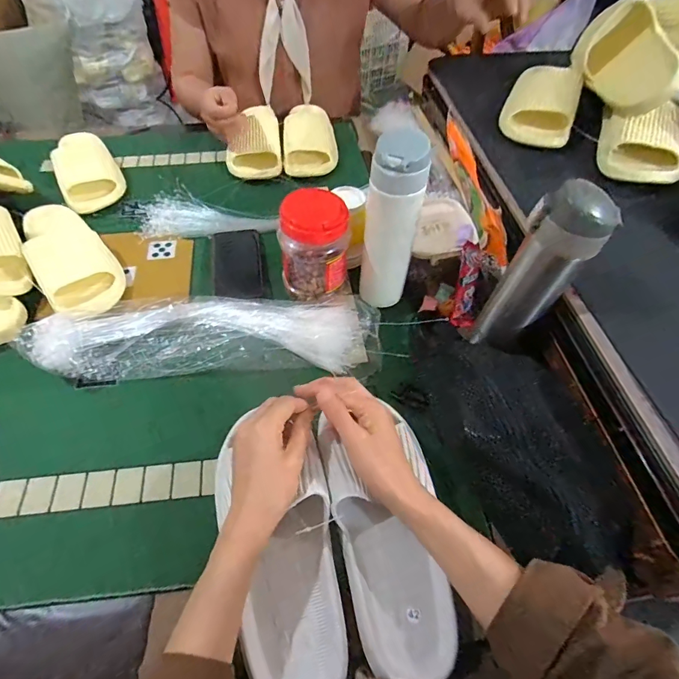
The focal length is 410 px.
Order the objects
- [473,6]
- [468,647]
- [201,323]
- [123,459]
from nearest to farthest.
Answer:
[468,647]
[123,459]
[201,323]
[473,6]

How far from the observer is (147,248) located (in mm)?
665

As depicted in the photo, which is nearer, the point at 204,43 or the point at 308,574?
the point at 308,574

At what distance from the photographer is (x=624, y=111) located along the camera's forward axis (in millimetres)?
631

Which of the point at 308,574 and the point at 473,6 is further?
the point at 473,6

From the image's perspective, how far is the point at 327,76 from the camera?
36.36 inches

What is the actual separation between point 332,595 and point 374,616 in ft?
0.14

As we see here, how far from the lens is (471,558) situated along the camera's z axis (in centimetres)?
34.4

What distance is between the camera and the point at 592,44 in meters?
0.65

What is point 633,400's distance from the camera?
40.0cm

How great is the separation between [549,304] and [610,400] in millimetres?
121

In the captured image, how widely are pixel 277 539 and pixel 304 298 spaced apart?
12.66 inches

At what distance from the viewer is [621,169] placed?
0.62 m

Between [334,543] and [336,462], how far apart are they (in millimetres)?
83

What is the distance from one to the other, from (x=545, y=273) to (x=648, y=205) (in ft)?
0.94

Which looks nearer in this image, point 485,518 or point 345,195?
point 485,518

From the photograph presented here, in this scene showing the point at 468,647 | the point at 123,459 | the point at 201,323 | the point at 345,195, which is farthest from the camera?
the point at 345,195

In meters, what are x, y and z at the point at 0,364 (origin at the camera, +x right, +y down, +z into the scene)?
(-0.442, 0.034, 0.505)

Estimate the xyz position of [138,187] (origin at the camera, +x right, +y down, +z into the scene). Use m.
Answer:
(-0.388, -0.290, 0.773)

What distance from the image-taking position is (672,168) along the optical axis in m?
0.59

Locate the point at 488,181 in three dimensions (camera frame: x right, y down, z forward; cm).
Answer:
(22.9, -24.3, 65.8)

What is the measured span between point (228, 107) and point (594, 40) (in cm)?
58.8

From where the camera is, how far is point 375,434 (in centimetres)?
37.2
